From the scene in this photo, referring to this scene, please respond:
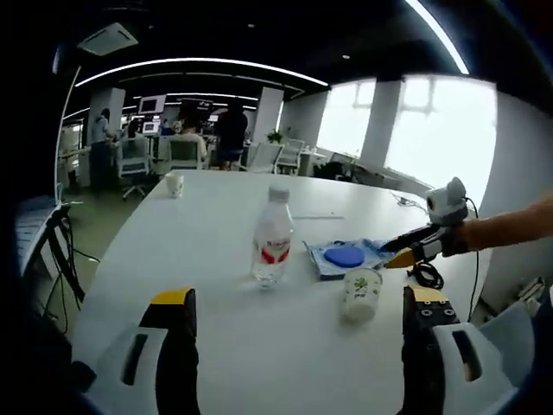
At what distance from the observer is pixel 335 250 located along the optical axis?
43.7 cm

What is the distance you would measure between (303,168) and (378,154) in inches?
56.31

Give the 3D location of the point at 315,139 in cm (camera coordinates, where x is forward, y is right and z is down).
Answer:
(454.8, 58.3, -193.2)

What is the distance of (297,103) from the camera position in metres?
5.427

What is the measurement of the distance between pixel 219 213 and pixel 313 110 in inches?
200.37

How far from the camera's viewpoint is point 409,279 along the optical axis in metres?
0.379

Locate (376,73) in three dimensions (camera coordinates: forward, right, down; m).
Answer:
(2.545, 1.623, -2.729)

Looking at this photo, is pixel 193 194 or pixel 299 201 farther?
pixel 299 201

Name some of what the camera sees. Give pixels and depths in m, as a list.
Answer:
- red-and-white label (274,252): 0.265 m
- large white table (216,216): 0.500 m
- round blue disc (345,256): 0.417 m

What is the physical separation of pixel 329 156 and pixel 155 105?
3.570m

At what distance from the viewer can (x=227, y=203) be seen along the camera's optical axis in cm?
60.0

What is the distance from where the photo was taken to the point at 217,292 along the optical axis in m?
0.265

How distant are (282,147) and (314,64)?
2.648 meters

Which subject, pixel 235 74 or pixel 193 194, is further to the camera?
pixel 235 74

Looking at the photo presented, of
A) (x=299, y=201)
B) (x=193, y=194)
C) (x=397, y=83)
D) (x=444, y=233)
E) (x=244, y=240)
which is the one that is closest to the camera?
(x=444, y=233)

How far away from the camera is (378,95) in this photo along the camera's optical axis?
2.626 metres

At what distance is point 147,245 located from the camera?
308mm

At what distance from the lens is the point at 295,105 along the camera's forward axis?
5.508 meters
